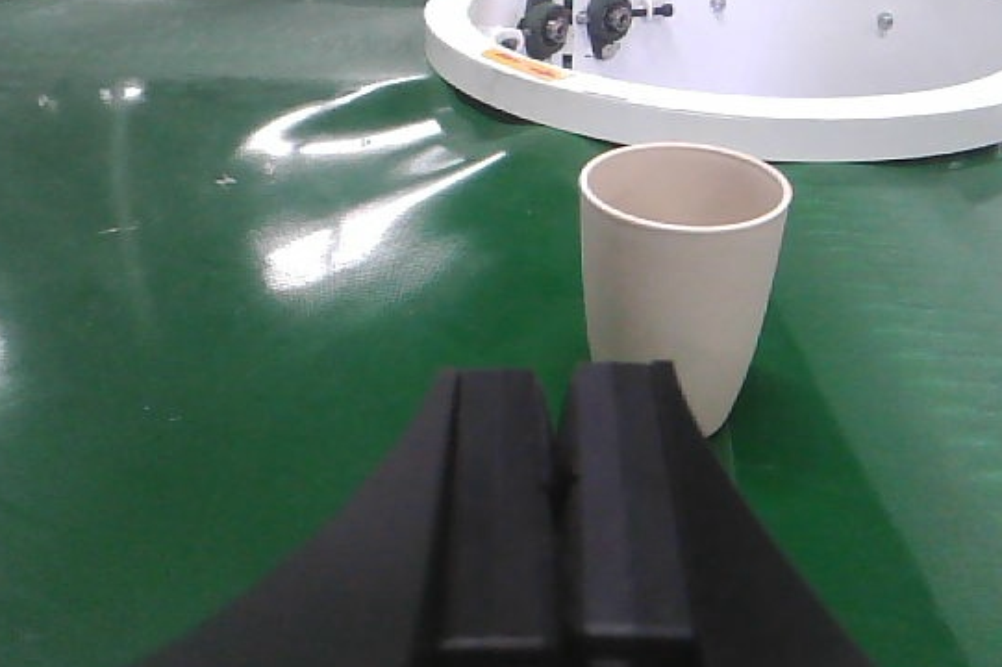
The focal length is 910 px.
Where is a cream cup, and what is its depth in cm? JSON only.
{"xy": [686, 276], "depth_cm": 30.9}
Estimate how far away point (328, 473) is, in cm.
33.8
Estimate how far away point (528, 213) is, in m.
0.532
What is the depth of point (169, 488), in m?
0.329
